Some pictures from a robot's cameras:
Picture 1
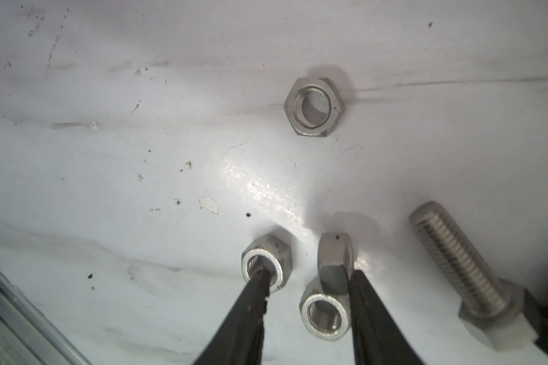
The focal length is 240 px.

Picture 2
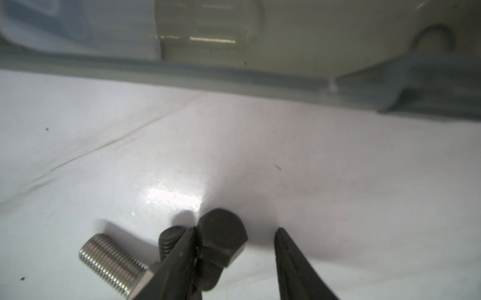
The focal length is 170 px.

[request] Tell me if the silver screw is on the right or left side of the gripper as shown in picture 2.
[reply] left
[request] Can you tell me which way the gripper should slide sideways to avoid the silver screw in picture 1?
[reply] left
